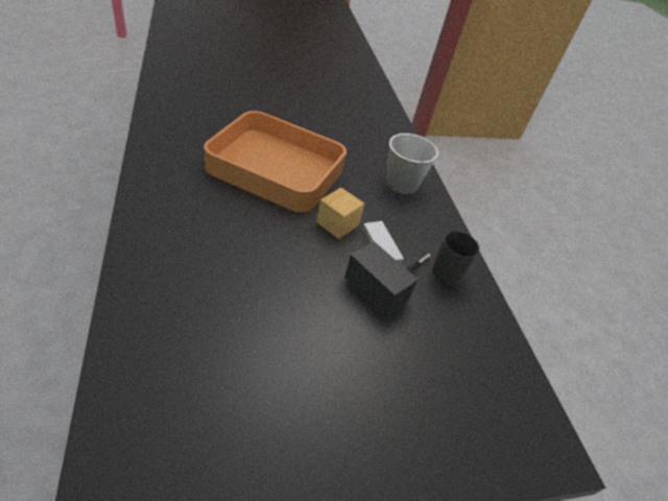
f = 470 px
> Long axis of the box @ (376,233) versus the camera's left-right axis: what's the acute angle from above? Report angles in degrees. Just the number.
70
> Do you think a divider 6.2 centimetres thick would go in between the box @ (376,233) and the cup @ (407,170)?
yes
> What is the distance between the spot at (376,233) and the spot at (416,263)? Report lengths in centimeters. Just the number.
8.5
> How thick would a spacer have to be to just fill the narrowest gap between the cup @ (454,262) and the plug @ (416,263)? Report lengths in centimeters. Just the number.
1.1
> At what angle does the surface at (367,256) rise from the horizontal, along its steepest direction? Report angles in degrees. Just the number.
0
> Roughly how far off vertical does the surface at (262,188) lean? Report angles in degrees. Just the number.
0
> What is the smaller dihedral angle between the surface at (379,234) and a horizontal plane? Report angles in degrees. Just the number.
0
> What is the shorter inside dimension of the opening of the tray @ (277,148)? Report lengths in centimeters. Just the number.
16.6
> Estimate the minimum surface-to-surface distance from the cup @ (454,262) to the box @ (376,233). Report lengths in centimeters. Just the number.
4.9
